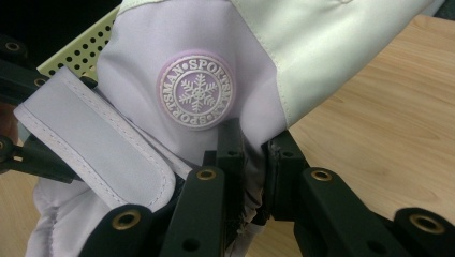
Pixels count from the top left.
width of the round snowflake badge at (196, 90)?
~2.7 centimetres
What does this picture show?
Black gripper fingers are at a pale lilac and off-white fabric item with a round emblem, above a light wooden surface.
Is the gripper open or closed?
Mostly closed, pinching the fabric
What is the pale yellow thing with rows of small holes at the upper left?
Part of a perforated basket or container
